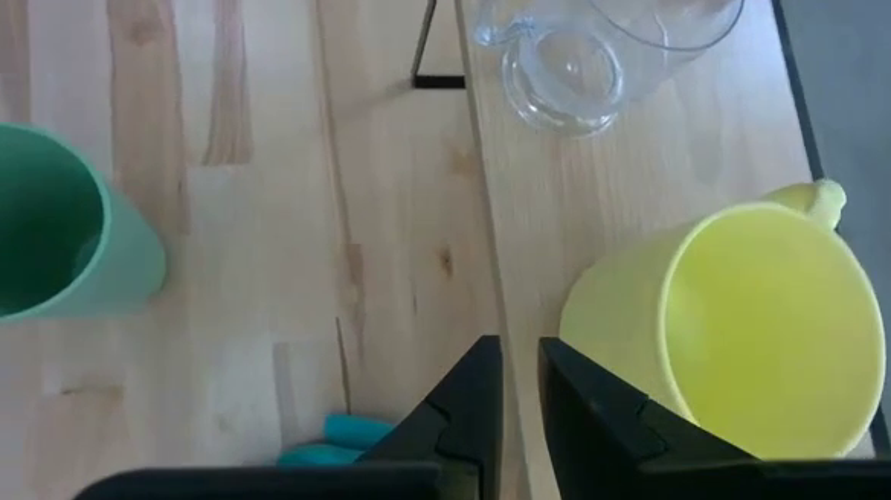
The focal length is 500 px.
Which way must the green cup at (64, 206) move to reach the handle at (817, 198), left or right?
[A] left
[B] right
B

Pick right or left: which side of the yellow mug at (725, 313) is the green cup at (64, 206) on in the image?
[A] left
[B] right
A

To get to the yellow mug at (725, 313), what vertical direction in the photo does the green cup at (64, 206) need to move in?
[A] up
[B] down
B

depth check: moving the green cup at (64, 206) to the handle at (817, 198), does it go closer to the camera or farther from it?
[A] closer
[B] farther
A

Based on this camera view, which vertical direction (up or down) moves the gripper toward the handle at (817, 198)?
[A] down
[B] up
B

